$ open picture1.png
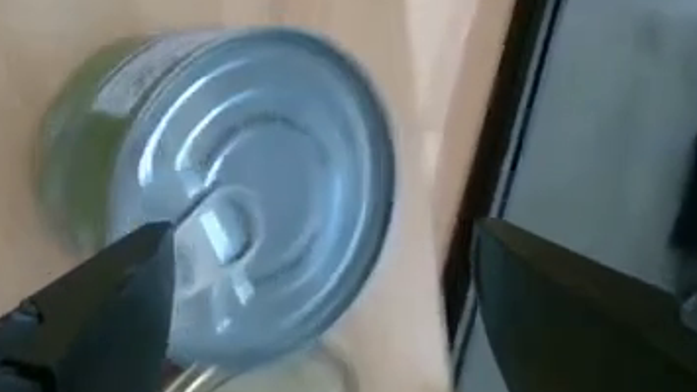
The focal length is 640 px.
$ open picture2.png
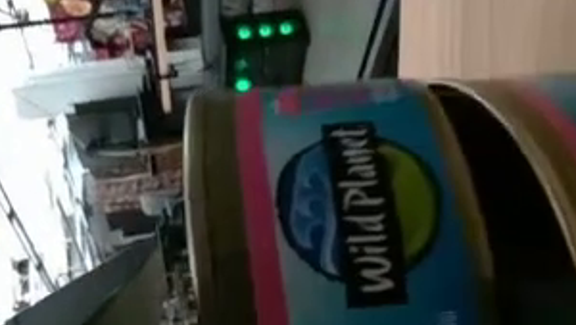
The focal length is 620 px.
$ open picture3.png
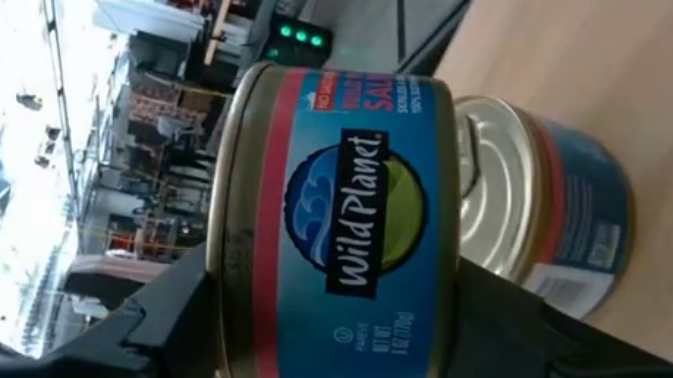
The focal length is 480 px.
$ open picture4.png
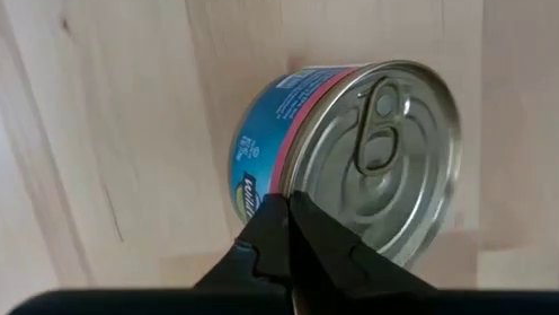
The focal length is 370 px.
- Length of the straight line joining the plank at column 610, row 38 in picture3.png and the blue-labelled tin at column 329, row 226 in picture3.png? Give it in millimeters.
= 171
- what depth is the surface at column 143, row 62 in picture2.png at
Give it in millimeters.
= 3835
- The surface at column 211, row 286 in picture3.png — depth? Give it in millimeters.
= 78
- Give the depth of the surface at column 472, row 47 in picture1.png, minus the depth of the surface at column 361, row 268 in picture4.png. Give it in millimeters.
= 299
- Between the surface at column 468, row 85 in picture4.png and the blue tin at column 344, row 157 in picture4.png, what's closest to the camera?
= blue tin at column 344, row 157 in picture4.png
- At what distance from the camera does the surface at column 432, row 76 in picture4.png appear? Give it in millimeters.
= 128
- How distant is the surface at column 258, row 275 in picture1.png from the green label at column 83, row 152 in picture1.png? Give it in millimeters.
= 58
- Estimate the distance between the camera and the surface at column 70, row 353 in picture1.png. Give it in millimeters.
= 62
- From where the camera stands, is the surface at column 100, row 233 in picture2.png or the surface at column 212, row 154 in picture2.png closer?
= surface at column 212, row 154 in picture2.png
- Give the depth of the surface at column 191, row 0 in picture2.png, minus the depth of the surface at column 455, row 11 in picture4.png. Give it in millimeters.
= 3364
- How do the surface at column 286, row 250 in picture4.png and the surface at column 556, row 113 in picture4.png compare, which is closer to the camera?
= surface at column 286, row 250 in picture4.png
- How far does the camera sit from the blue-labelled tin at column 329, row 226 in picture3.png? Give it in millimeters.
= 88
